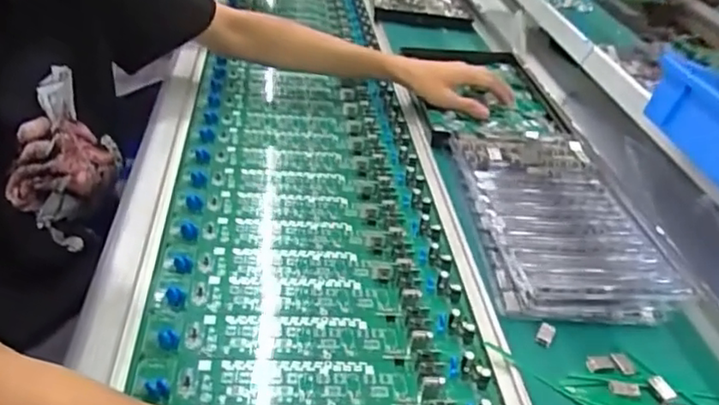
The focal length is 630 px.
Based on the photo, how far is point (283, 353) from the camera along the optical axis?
515 mm

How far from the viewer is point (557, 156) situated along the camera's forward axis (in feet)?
2.448

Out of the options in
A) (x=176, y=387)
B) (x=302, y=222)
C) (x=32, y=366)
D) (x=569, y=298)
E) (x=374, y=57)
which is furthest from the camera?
(x=374, y=57)

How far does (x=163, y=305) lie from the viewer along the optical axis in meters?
0.536

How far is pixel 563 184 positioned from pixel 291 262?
1.047 ft

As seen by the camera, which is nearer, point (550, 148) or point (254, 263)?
point (254, 263)

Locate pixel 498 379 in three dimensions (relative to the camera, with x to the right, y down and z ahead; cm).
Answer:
(11.4, 14.5, 52.2)

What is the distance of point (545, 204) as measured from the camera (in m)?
0.681

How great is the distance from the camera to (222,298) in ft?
1.820

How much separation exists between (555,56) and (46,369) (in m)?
1.276

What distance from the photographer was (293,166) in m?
0.754

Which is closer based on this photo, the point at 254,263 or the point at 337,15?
the point at 254,263

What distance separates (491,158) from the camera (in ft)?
2.426

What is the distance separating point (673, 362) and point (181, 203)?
1.593 ft

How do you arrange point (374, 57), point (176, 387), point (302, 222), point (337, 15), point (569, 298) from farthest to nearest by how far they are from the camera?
point (337, 15) → point (374, 57) → point (302, 222) → point (569, 298) → point (176, 387)

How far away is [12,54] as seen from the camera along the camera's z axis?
56.1 centimetres

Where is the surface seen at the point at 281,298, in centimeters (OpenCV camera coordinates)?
(-7.0, 8.6, 56.6)

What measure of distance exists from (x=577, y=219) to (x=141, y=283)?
439 mm

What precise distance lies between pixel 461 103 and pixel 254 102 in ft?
0.938

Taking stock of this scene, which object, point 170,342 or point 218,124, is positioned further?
point 218,124

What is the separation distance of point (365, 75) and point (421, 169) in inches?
8.53

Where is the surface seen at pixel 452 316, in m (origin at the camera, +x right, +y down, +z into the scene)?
(0.082, 0.099, 0.555)

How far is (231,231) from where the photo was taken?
635mm
